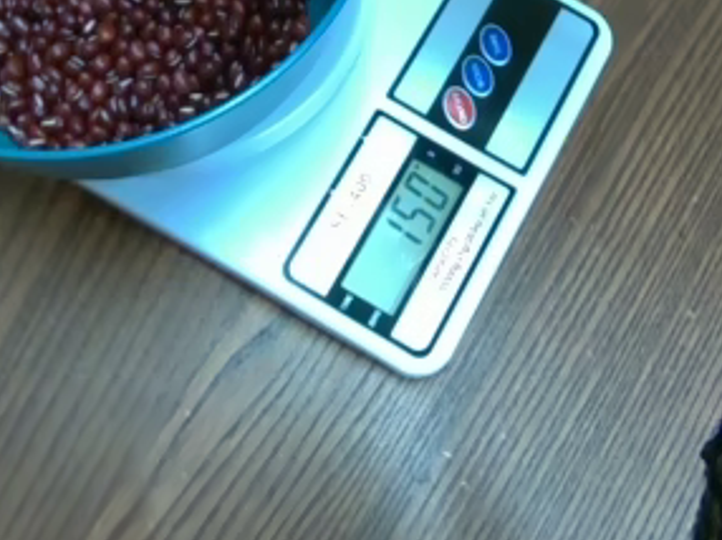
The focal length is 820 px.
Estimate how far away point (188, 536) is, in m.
0.27
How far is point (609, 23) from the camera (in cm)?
32.0
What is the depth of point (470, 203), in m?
0.28
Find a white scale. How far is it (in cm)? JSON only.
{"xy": [357, 208], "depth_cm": 27.7}
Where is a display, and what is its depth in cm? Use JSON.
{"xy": [417, 208], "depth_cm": 27.9}
